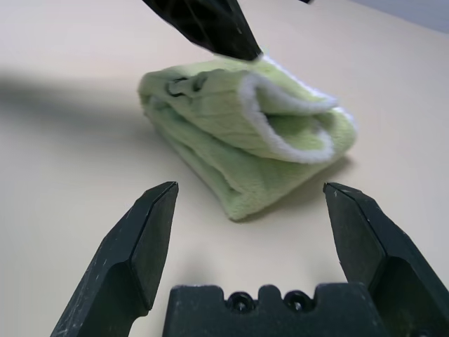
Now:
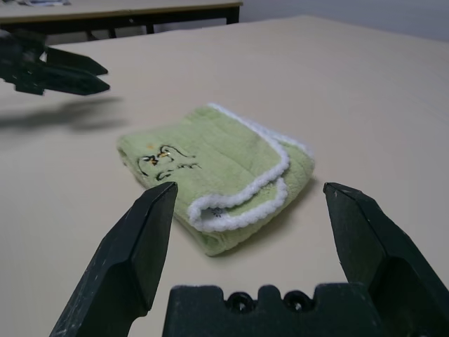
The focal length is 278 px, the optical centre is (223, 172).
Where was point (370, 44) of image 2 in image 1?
[412, 33]
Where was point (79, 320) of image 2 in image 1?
on the gripper
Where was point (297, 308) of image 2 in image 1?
on the gripper
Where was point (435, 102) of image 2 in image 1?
out of view
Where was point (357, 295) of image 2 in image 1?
on the gripper
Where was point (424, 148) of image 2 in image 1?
out of view
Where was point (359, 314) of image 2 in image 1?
on the gripper
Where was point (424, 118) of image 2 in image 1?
out of view
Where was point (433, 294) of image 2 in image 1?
on the gripper
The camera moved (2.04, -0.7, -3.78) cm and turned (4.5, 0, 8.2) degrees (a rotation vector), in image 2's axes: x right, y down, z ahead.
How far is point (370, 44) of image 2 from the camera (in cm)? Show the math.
Same point in image 1: (412, 33)
Lens distortion: small
Without the rotation = (412, 33) rotated by (-4.5, 0, -8.2) degrees = (385, 35)
Disparity in x = 385 − 370 = 15 px
Pixels from centre = 385 − 223 = 162 px
Depth = (focal length × move right − pixels from centre × move ahead) ÷ disparity = (278 × 2.04 − 162 × (-3.78)) ÷ 15 = (567.12 − (-612.36)) ÷ 15 = 1179.48 ÷ 15 = 78.6 cm
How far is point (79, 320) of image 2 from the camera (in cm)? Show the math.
Same point in image 1: it moves with the camera, so can't triangulate
Depth ≈ 6.3 cm
